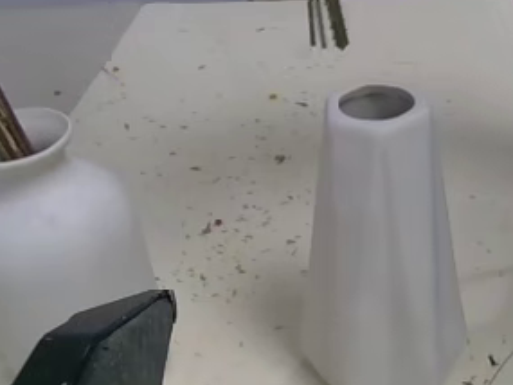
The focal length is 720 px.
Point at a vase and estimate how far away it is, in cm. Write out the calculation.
Pixel: (384, 324)
Opposite edges: (312, 247), (450, 247)
Apparent size = 450 - 312 = 138 px
Actual size ~ 5.6 cm
Depth = focal length * actual size / apparent size = 720 * 5.6 / 138 = 29.2 cm
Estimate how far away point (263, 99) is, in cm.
56.1
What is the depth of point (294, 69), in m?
0.60
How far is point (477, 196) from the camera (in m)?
0.45
